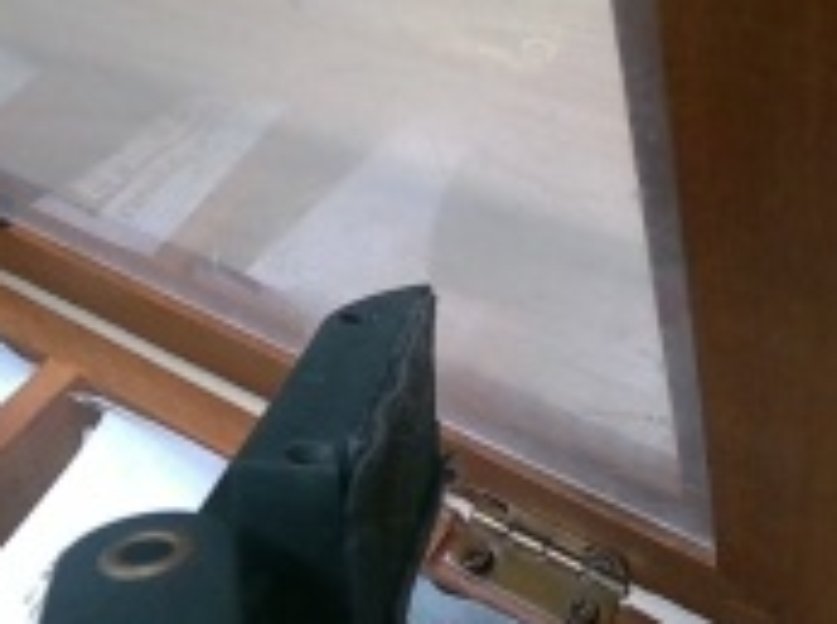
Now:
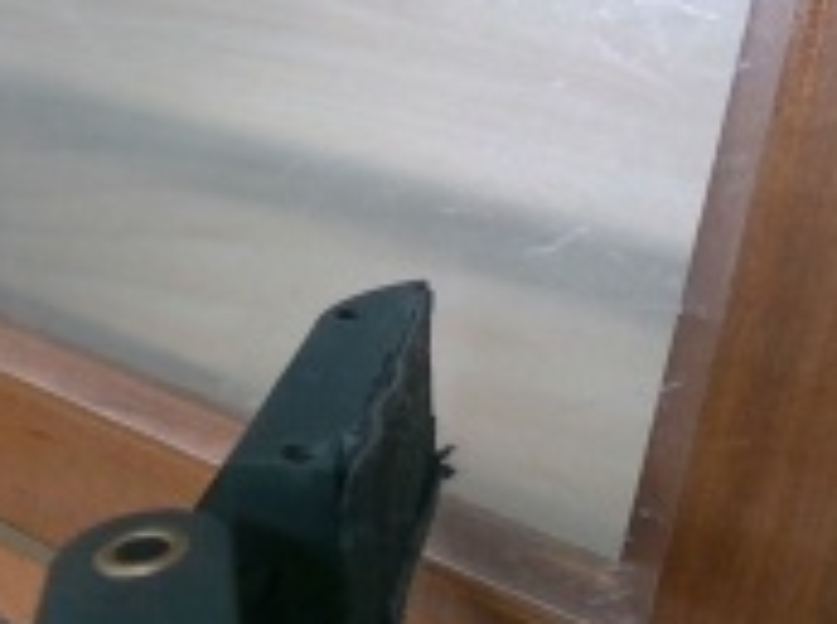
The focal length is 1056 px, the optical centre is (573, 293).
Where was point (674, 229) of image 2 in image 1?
hidden
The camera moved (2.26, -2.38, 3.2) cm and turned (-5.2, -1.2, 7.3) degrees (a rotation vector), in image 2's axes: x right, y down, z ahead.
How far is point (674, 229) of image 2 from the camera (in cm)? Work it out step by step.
Same point in image 1: hidden, so can't triangulate
Estimated depth ≈ 20.2 cm
